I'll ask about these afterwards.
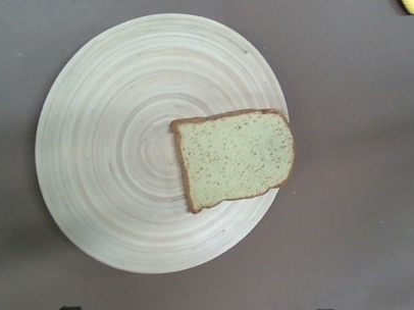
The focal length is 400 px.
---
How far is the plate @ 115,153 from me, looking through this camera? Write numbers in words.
Forty-four centimetres

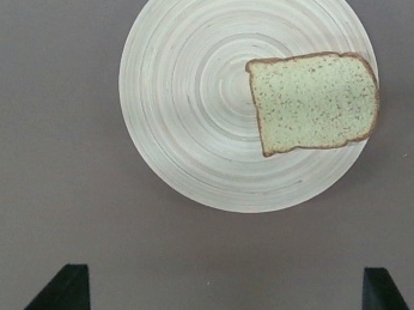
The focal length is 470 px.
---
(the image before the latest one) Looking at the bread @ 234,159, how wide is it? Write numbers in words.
Fourteen centimetres

